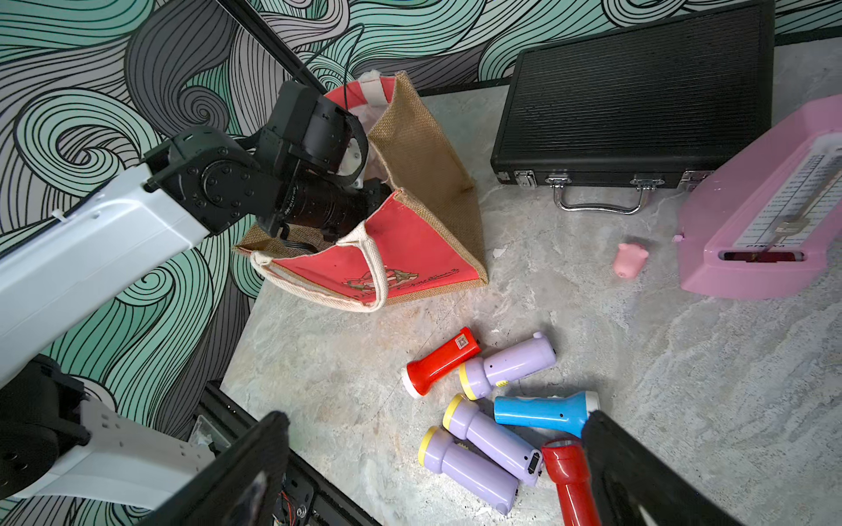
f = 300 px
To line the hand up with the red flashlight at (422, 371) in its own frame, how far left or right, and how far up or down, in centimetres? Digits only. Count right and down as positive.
-1.1, +23.3
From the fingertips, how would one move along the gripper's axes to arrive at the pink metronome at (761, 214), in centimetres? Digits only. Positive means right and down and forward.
+26.3, -1.3, +16.5
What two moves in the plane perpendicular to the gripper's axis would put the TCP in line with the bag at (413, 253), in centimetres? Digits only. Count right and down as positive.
-2.1, +6.8
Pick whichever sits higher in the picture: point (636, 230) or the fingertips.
point (636, 230)
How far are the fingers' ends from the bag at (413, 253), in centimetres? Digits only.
27.6
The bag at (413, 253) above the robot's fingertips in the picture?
yes
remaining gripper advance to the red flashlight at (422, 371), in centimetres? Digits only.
24.8
